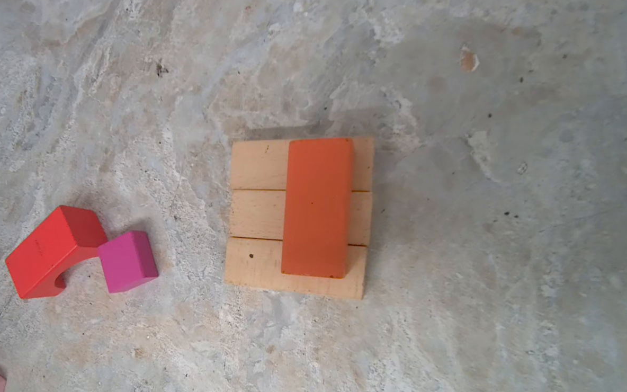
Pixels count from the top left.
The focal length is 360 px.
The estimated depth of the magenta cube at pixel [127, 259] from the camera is 203 mm.
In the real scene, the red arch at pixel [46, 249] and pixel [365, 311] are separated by 197 mm, point to point.
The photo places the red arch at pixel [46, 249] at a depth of 200 mm.
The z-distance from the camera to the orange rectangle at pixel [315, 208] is 171 mm.
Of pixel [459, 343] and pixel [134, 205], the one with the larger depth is pixel [134, 205].
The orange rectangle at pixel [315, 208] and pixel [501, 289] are 94 mm apart.
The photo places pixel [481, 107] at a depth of 193 mm.
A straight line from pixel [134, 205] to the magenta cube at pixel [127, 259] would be 38 mm long.
